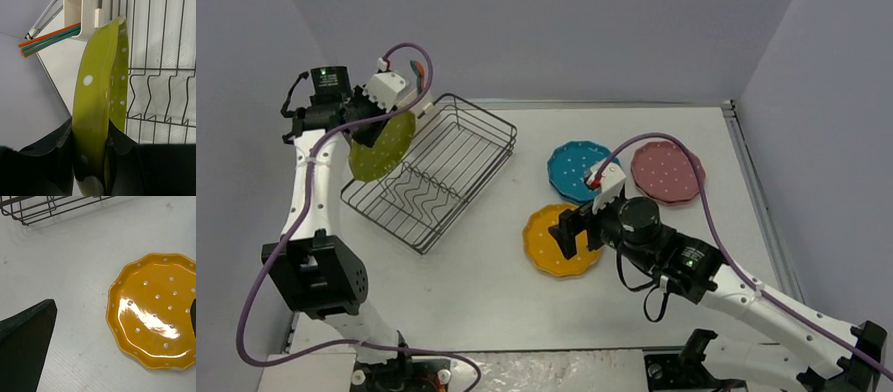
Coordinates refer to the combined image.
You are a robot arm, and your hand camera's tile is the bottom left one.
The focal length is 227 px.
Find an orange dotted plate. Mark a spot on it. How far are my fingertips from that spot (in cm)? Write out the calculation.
Where the fingertips would meet: pixel (121, 304), depth ≈ 14.9 cm
Orange dotted plate: pixel (167, 308), depth ≈ 37.7 cm
Forward = object depth − fingertip depth = 37.7 − 14.9 = 22.8 cm
Right of the fingertips ≈ 7.5 cm
Down from the fingertips ≈ 3.8 cm
Total distance = √(forward² + right² + down²) = √(22.8² + 7.5² + 3.8²) = 24.3 cm
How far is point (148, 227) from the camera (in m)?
0.451
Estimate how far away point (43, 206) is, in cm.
50.2
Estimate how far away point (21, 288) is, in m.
0.433
